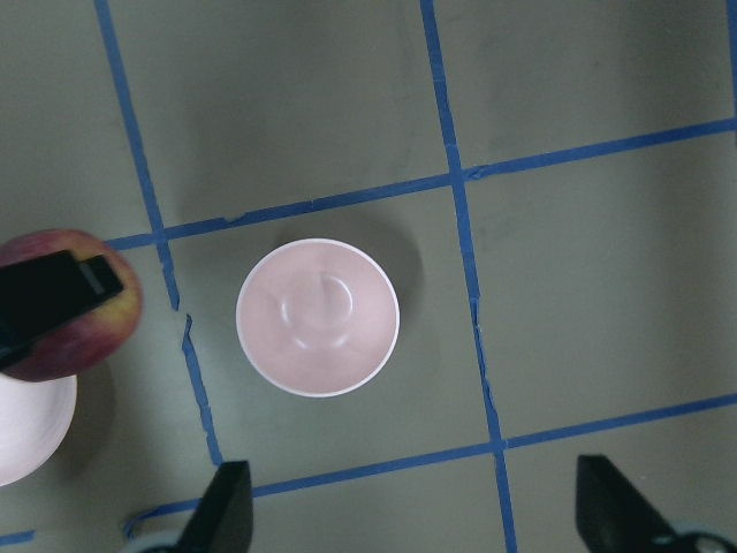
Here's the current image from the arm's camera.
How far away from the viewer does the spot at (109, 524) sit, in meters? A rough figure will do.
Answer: 0.52m
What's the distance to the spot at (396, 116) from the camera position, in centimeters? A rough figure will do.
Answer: 46cm
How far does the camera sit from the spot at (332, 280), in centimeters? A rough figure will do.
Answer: 48cm
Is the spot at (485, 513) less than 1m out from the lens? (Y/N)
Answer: Y
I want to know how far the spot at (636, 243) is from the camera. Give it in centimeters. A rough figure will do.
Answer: 48cm
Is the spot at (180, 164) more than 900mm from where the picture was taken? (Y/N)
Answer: N
